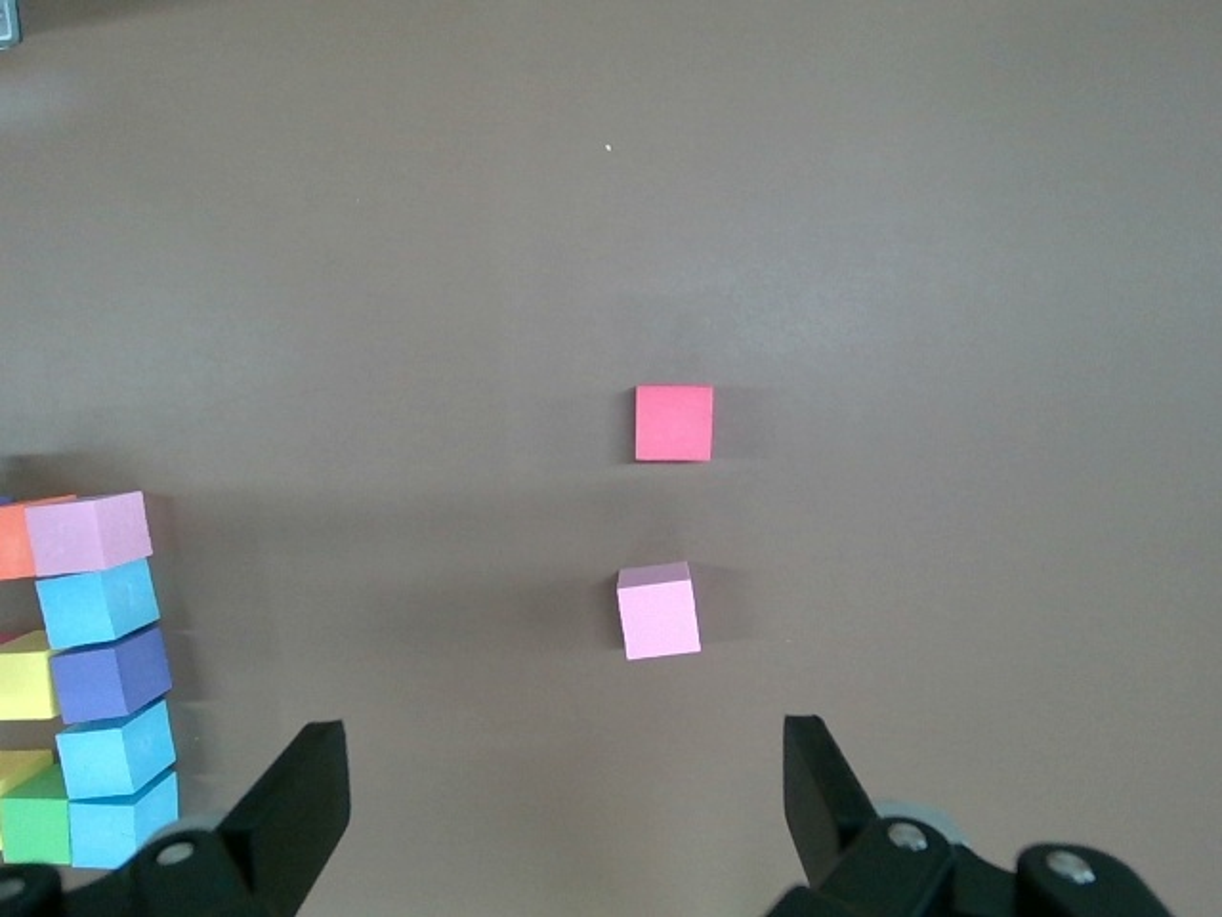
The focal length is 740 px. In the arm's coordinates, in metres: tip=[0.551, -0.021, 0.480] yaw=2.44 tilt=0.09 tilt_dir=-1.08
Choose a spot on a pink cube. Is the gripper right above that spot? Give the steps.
Pink cube: pixel (655, 593)
Spot straight below the gripper: (643, 483)
Offset right in the image ≈ 0.010 m
Offset up in the image ≈ -0.082 m
Image right, in the arm's axes = (cos(yaw), sin(yaw)) = (cos(2.44), sin(2.44)) = (-0.764, 0.645)
Image up, in the arm's axes = (-sin(yaw), cos(yaw)) = (-0.645, -0.764)
Move = offset right × image right + offset up × image up = 0.010 × (-0.764, 0.645) + (-0.082) × (-0.645, -0.764) = (0.045, 0.069) m
Goal = tip + move = (0.551, -0.021) + (0.045, 0.069) = (0.596, 0.048) m
Distance to move = √(0.045² + 0.069²) = 0.082 m
Lined up (within 0.02 m)? 0.082 ≥ 0.02, so no
